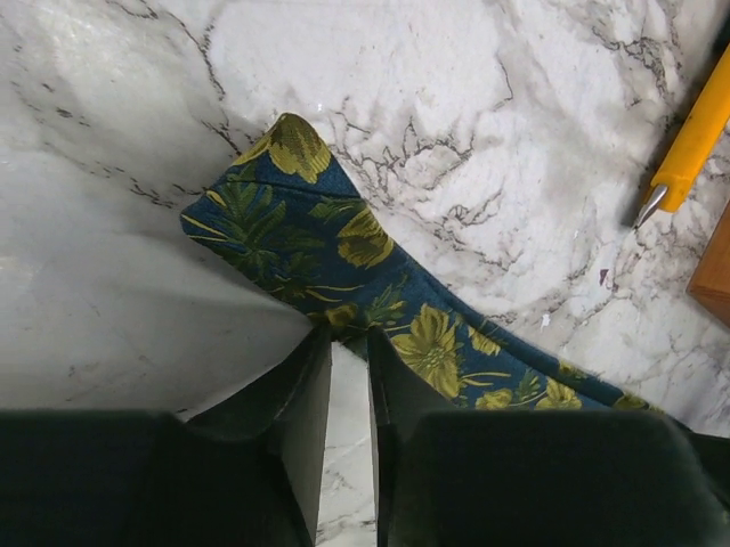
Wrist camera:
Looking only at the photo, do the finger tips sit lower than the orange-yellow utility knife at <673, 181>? yes
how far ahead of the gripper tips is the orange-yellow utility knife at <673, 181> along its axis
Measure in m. 0.091 metres
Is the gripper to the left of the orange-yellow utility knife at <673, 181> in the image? yes
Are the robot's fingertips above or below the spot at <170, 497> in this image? above
